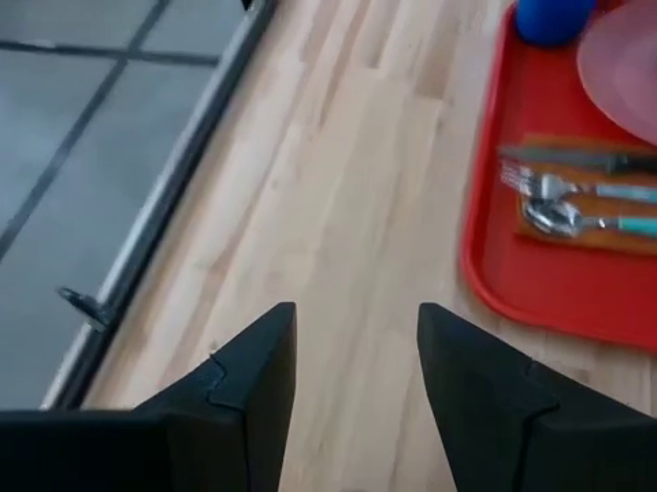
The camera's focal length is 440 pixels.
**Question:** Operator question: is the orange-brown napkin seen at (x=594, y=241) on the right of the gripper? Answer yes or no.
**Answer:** yes

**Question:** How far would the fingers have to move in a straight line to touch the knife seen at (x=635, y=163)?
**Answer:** ~448 millimetres

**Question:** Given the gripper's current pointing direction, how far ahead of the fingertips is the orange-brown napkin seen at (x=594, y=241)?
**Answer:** ~293 millimetres

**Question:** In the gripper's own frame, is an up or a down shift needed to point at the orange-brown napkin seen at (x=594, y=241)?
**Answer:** down

